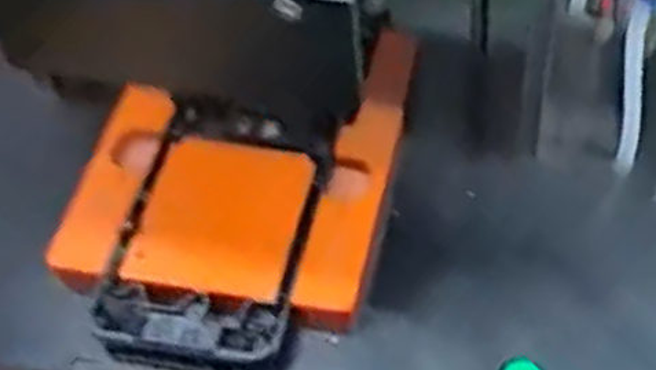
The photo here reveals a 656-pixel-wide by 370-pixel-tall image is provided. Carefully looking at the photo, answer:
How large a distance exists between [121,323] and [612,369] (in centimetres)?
18.1

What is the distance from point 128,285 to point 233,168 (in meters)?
0.066

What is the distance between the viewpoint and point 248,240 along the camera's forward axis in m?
0.412

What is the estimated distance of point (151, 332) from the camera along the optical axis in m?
0.372

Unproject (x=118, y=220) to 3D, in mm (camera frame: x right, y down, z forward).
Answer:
(-80, 13, 397)

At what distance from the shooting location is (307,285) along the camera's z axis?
1.221 feet

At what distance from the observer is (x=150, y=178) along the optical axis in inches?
16.07

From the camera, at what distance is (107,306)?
382mm

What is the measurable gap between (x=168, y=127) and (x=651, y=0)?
202mm

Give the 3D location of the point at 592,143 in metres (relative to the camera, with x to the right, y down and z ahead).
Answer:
(0.113, -0.017, 0.414)

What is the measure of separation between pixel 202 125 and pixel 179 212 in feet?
0.149

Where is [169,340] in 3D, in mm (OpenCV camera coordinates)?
(-56, 56, 370)

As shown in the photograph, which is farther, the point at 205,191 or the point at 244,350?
the point at 205,191

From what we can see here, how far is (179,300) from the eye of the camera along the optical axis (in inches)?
15.00

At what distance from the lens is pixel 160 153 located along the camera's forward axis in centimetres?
41.7

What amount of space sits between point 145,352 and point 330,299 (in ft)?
0.227

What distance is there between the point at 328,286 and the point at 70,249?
100 millimetres

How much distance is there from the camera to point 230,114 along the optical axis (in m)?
0.437

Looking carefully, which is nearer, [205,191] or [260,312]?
[260,312]

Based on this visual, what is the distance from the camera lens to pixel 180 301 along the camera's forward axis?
1.241 ft
